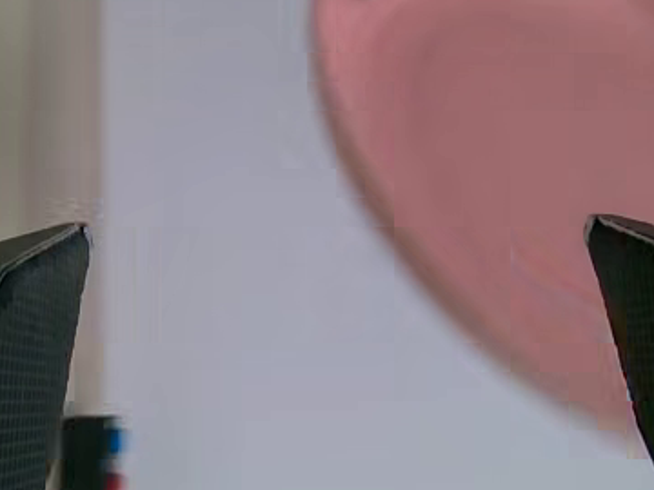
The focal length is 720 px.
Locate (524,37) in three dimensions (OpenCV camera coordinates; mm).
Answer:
(68, -72, 251)

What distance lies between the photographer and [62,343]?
9.0 cm

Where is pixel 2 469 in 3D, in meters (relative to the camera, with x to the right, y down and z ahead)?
(-0.033, 0.023, 0.071)

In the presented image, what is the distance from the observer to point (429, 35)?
23.4cm

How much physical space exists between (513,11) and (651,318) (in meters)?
0.188

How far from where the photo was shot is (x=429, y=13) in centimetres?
23.9

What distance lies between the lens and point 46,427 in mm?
85

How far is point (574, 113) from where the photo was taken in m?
0.239

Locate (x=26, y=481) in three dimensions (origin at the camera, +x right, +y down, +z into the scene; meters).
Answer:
(-0.033, 0.026, 0.078)

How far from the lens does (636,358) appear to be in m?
0.096

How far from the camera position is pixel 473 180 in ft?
0.681

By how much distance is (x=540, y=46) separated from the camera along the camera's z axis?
0.251m

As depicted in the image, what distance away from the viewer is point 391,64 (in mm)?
219

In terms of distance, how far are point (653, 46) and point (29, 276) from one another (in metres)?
0.252
